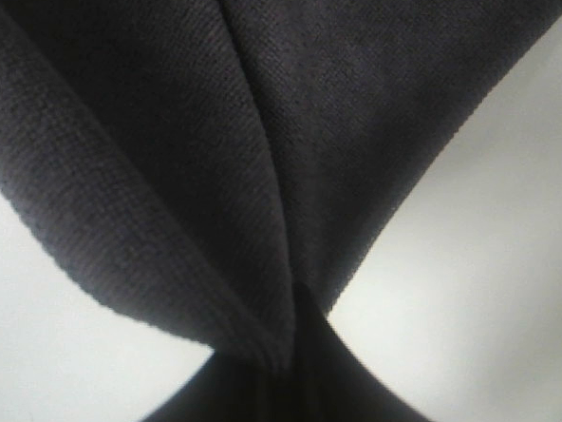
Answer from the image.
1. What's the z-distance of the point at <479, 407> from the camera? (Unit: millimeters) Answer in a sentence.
The depth of the point at <479, 407> is 232 millimeters.
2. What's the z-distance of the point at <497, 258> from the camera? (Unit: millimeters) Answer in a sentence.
The depth of the point at <497, 258> is 188 millimeters.
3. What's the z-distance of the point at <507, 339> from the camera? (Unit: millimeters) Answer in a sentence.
The depth of the point at <507, 339> is 209 millimeters.
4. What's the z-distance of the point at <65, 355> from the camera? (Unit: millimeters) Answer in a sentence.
The depth of the point at <65, 355> is 235 millimeters.
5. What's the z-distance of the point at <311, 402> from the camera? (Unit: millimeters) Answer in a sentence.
The depth of the point at <311, 402> is 71 millimeters.
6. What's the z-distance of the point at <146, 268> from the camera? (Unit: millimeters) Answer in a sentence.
The depth of the point at <146, 268> is 92 millimeters.
